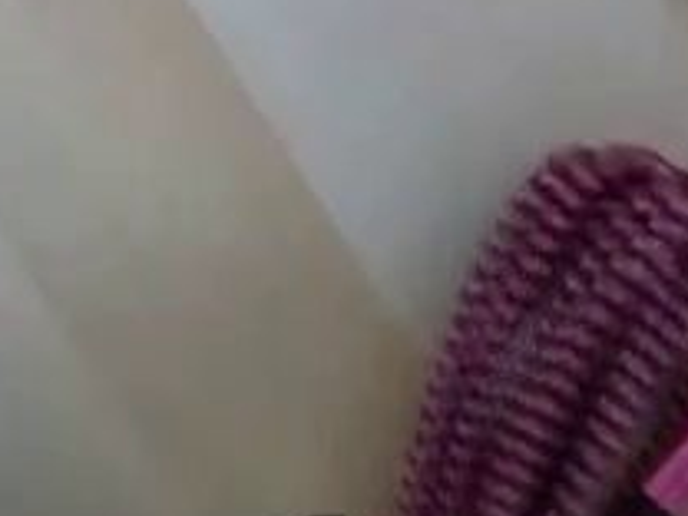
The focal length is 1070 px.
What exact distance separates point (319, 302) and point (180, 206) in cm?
1.7

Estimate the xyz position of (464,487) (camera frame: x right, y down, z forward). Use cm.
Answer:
(1.2, 2.2, 10.2)

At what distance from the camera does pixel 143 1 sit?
0.114 m

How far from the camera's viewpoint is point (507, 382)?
0.325 ft

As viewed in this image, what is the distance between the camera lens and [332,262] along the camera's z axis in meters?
0.112

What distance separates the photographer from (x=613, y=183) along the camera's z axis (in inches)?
3.80

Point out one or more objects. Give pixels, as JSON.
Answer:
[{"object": "maroon cable", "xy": [550, 484]}]

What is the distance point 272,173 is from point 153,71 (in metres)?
0.016

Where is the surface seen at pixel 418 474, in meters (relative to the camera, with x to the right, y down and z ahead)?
(0.007, 0.021, 0.105)

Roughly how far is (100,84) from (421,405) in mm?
46

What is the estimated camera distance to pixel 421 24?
0.107m

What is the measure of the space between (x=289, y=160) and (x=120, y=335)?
2.7 centimetres

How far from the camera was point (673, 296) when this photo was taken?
0.308 ft

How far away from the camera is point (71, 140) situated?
0.387ft

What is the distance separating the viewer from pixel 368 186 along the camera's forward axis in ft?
0.360
